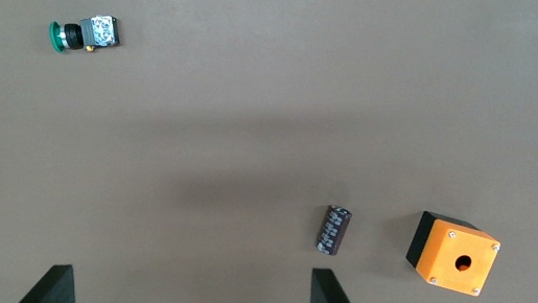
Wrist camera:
Query: When the green-capped button seen at (82, 35) and the small dark cylinder seen at (334, 228) are slid together sideways, which edge of the green-capped button seen at (82, 35) makes contact, right or left?
Result: right
Query: If the green-capped button seen at (82, 35) were nudged slightly leftward in the image, would it get farther sideways from the small dark cylinder seen at (334, 228)?
Result: yes
Query: In image coordinates where y increases downward, which object has the smaller y value: the green-capped button seen at (82, 35) or the small dark cylinder seen at (334, 228)?
Result: the green-capped button
